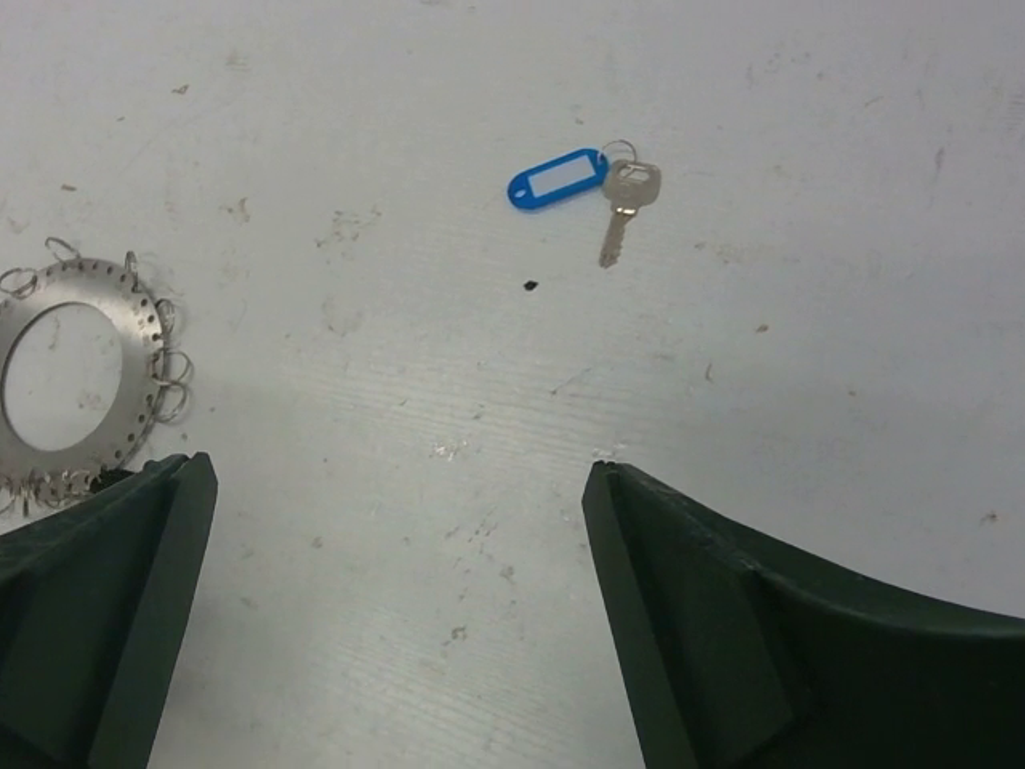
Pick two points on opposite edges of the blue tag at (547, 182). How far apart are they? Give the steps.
Physical size ~ 4.9 cm
Endpoints: (508, 197), (607, 160)
Apparent size = sqrt((607 - 508)**2 + (197 - 160)**2) = 106 px
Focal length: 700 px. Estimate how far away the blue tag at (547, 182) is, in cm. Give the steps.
Depth = focal length * physical size / apparent size = 700 * 4.9 / 106 = 32.4 cm
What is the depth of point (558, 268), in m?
0.326
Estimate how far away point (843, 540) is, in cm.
27.0
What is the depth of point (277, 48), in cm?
40.2
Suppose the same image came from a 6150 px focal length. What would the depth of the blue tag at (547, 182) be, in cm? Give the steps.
Depth = focal length * physical size / apparent size = 6150 * 4.9 / 106 = 284.3 cm
